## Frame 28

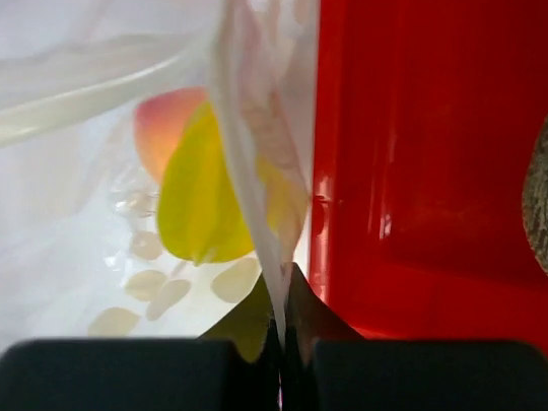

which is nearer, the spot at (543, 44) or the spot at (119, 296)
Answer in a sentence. It's the spot at (543, 44).
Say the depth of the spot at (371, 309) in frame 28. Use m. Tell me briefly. Close to 0.209m.
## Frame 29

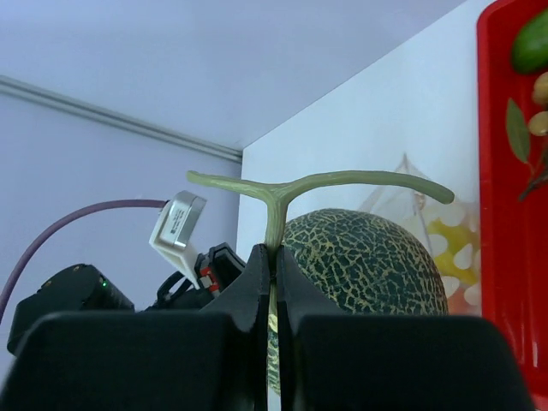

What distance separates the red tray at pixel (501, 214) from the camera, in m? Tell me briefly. About 0.367m.
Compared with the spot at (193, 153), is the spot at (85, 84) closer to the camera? Yes
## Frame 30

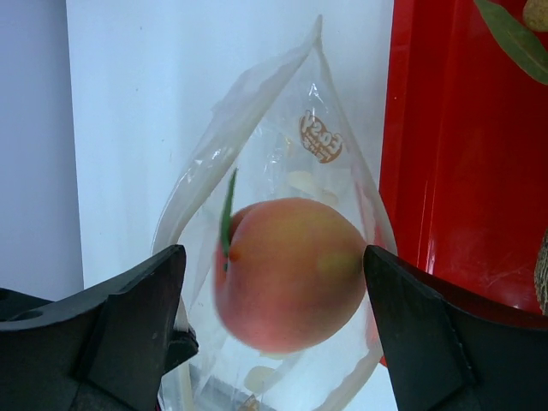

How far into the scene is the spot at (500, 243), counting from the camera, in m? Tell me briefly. Looks like 0.252m.
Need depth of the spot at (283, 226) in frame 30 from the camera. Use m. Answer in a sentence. The spot at (283, 226) in frame 30 sits about 0.135m away.
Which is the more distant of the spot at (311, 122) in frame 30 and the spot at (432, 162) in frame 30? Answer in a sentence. It's the spot at (311, 122) in frame 30.
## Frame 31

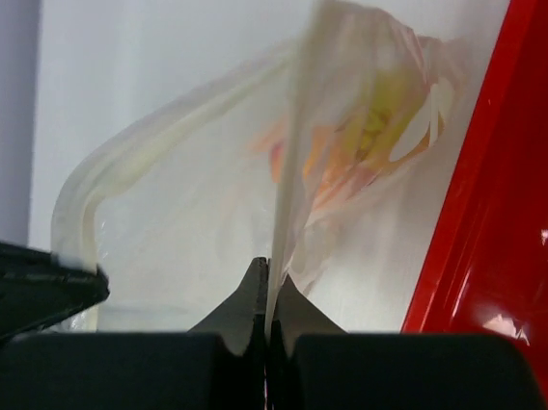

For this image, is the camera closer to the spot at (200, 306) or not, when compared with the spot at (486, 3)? No
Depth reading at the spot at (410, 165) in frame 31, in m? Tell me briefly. Around 0.309m.
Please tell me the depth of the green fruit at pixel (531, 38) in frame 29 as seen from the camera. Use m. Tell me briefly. Approximately 0.381m.
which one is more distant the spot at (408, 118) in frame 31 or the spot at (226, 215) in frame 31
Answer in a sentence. The spot at (226, 215) in frame 31 is more distant.
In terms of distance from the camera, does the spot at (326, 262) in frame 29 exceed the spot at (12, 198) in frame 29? No
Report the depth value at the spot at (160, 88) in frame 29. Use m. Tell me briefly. About 0.750m from the camera.
